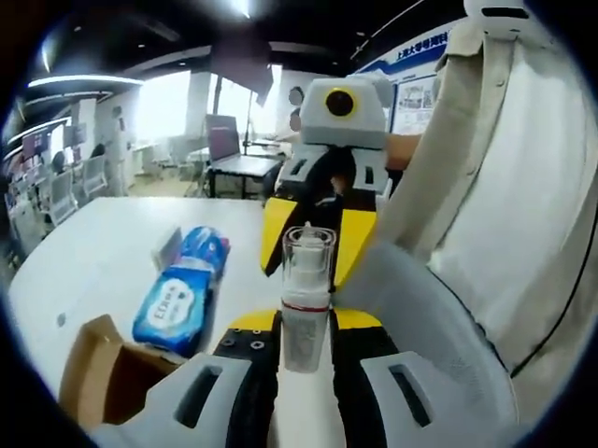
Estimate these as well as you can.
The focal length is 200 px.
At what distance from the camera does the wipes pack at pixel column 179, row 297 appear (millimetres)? 265 mm
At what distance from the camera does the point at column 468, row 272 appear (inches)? 6.7 in
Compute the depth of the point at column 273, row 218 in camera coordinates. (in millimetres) 118 mm
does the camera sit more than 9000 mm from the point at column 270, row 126 nope
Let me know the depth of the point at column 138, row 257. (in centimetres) 36.6 cm
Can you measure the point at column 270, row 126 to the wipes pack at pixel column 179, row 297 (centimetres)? 426.7 cm
